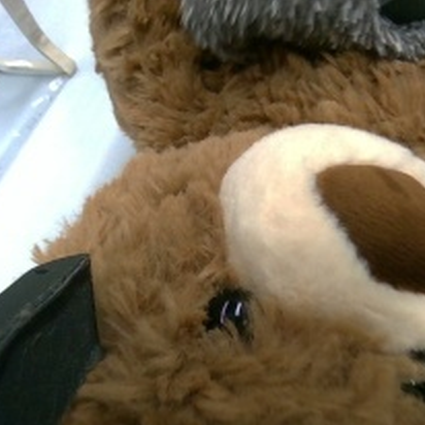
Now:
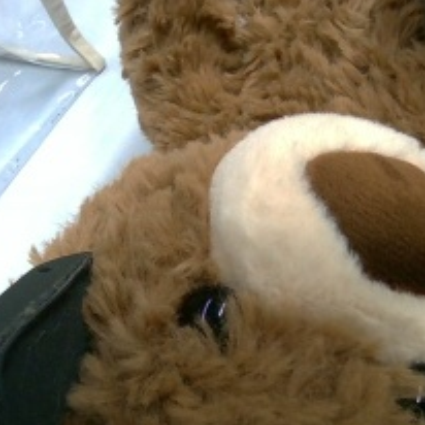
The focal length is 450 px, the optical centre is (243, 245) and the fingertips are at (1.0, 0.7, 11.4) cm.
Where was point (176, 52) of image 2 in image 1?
[158, 51]
